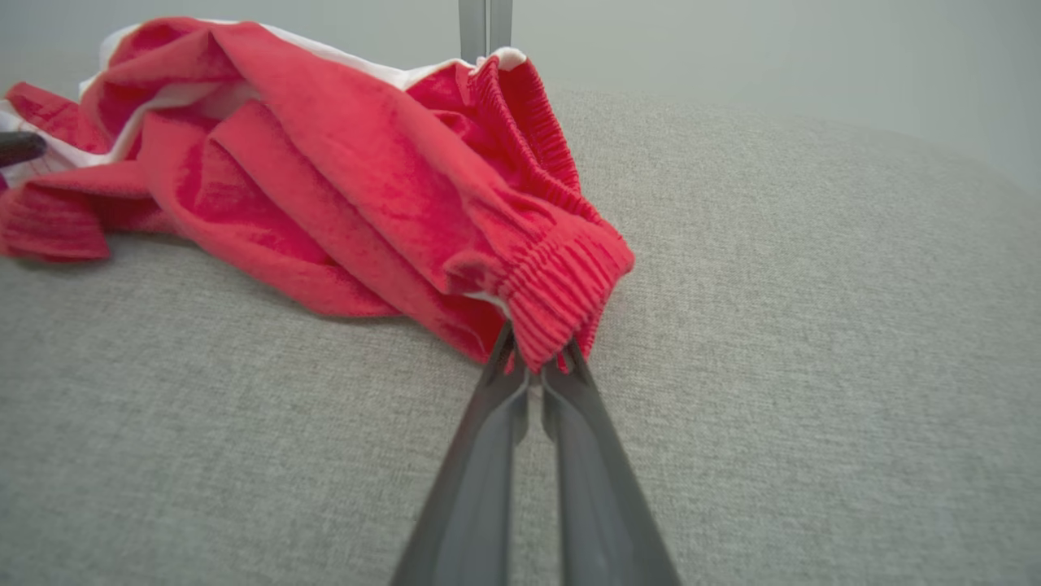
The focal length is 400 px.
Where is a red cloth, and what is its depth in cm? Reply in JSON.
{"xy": [388, 198], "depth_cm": 11.5}
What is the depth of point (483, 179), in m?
0.10
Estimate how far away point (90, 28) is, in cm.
65.2
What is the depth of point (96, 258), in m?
0.15
